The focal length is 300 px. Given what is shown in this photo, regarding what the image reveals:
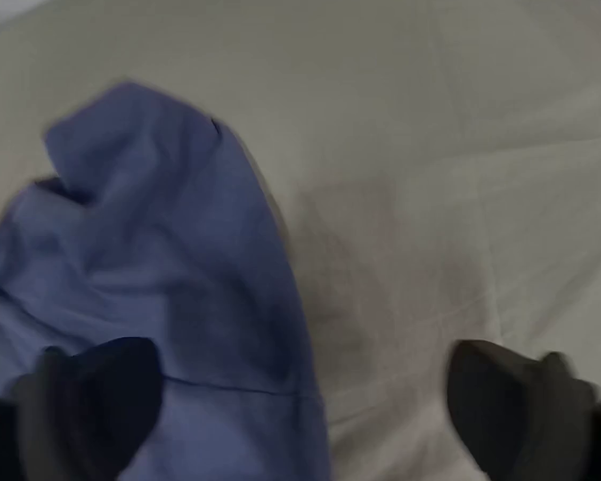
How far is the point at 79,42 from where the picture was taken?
265 mm

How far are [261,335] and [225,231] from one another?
5.4 centimetres

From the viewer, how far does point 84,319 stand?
0.136 m

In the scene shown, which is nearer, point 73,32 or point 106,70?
point 106,70

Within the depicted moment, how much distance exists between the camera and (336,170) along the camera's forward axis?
0.161 m

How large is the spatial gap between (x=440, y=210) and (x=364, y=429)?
113 millimetres

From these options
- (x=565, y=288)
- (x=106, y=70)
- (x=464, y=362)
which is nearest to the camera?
(x=464, y=362)

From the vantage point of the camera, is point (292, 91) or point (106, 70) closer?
point (292, 91)

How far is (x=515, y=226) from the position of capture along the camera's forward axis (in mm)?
141

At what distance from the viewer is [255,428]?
11.4 centimetres

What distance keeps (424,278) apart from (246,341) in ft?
0.285

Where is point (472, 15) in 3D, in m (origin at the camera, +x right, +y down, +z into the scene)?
(0.187, -0.237, 0.228)

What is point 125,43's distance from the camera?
0.796 ft

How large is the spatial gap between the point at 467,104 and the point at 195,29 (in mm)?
258

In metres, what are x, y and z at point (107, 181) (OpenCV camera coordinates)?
(-0.119, -0.033, 0.159)

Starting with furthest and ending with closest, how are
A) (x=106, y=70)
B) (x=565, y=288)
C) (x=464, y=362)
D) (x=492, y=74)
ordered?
(x=106, y=70) > (x=492, y=74) > (x=565, y=288) > (x=464, y=362)

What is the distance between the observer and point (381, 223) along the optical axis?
0.484 ft

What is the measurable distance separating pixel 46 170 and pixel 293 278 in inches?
8.23

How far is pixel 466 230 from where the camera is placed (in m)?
0.143

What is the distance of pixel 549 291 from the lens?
126mm

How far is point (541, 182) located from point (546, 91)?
0.348 feet

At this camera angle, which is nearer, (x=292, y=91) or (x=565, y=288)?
(x=565, y=288)

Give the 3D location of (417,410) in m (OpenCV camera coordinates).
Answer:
(0.050, 0.076, 0.115)
